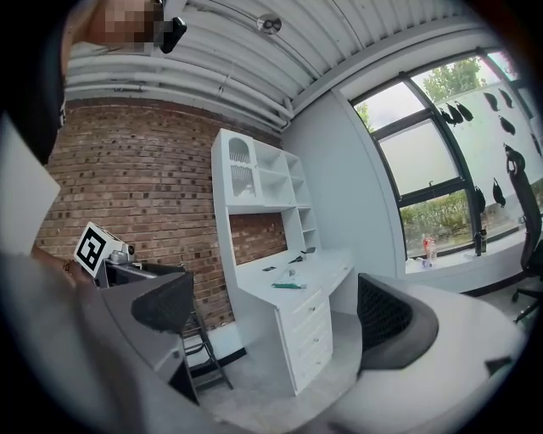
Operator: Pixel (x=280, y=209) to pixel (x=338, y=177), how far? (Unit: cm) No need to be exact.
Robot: 76
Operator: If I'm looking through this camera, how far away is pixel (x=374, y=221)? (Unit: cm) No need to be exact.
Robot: 106
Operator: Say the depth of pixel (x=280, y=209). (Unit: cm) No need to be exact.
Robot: 129
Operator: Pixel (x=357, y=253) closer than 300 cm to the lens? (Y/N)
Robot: Y.
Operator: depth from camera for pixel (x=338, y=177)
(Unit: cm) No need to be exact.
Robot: 131
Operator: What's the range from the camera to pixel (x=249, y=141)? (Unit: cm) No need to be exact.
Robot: 104
